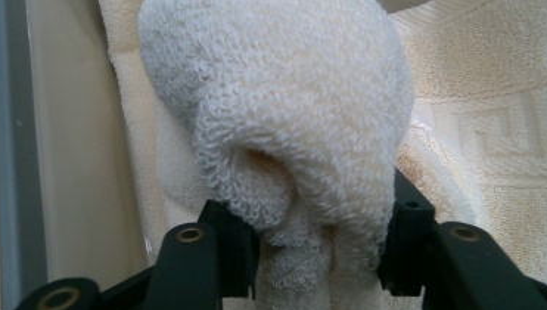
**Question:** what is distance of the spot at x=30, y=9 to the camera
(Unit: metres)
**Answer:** ~0.115 metres.

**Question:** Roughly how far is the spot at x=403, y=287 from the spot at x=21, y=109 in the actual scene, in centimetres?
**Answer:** ~11.7 centimetres.

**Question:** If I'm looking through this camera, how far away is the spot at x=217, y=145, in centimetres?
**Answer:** ~7.3 centimetres.

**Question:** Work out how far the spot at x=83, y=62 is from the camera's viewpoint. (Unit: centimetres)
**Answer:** ~14.8 centimetres.

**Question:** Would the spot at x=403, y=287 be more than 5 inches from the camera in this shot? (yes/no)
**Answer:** No.

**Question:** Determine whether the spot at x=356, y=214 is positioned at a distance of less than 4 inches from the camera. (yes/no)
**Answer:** Yes.

